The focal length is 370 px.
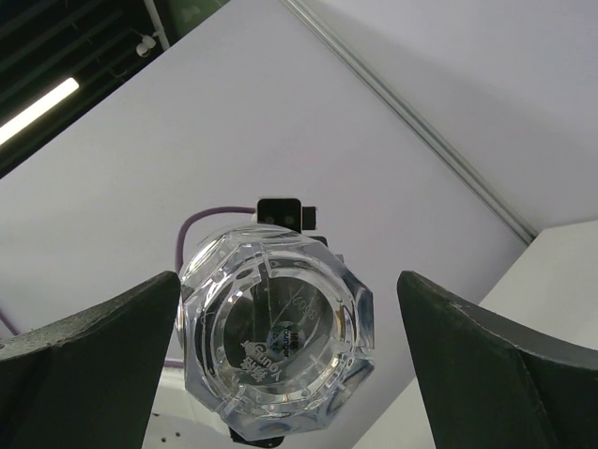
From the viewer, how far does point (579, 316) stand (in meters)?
0.538

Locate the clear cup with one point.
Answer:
[277, 339]

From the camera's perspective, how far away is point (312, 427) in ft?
0.395

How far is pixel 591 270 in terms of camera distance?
0.598 meters

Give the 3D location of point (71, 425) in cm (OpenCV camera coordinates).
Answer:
(-5.0, 4.4, 8.0)

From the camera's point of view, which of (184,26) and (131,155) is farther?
(184,26)

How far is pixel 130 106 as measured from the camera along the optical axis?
857mm

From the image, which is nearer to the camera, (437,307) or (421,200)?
(437,307)

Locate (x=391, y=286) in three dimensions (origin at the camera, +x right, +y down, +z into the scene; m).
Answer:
(0.214, 0.143, 0.854)

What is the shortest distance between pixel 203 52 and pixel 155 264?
52.2cm

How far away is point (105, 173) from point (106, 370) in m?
0.845

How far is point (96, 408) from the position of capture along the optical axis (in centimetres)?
8.9

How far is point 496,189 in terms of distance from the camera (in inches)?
34.40

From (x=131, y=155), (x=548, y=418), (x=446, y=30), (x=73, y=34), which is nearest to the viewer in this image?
(x=548, y=418)

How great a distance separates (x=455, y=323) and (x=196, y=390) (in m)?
0.079

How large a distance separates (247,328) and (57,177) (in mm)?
883

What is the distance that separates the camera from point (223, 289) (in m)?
0.116

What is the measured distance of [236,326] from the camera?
0.118 metres
